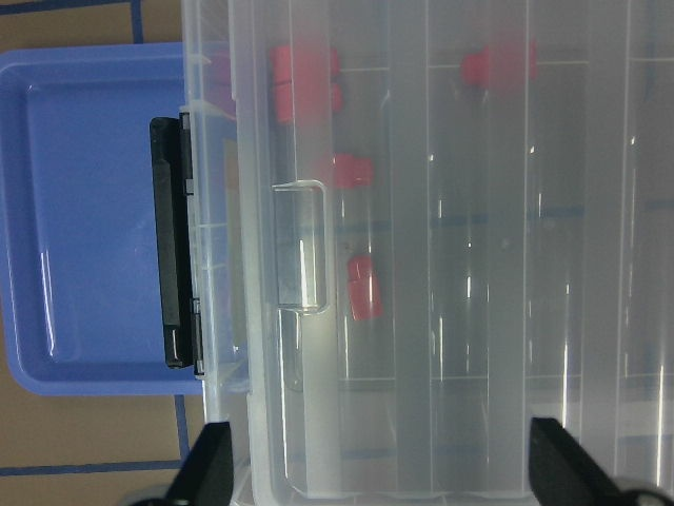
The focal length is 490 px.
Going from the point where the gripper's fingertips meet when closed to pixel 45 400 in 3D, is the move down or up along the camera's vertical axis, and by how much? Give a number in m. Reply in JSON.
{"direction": "down", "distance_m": 0.094}

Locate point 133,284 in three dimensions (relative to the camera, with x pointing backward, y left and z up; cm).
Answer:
(-49.1, 20.8, -2.9)

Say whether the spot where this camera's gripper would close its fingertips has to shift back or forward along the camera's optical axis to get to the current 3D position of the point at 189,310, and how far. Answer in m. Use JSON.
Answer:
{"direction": "forward", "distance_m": 0.177}

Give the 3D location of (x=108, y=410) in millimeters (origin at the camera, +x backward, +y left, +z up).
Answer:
(-509, 241, -162)

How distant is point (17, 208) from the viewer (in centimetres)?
47.2

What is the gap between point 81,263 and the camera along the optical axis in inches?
19.32

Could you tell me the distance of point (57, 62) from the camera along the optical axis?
17.60 inches

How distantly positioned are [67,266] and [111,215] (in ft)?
0.228

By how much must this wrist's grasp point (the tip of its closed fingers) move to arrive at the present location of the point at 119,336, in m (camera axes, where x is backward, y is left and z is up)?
(-0.337, 0.237, -0.026)

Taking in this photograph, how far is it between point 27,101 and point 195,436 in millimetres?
374

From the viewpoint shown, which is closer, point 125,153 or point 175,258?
point 175,258

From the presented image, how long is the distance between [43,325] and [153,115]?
0.241m

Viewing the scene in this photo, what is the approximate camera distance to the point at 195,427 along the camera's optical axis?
50.8cm

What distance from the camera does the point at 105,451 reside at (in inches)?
20.28

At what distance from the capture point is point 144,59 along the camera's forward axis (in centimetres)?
44.2

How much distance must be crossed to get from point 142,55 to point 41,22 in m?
0.121

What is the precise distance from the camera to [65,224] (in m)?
0.487

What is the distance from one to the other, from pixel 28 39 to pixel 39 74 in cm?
4.4

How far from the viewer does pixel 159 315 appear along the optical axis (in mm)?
495

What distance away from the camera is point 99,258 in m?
0.490

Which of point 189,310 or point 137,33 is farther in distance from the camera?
point 137,33

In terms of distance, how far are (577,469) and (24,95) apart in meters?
0.549

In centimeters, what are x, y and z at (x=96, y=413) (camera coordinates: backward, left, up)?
(-51.0, 25.4, -16.6)

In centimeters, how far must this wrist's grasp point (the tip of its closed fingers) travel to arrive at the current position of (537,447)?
4.9
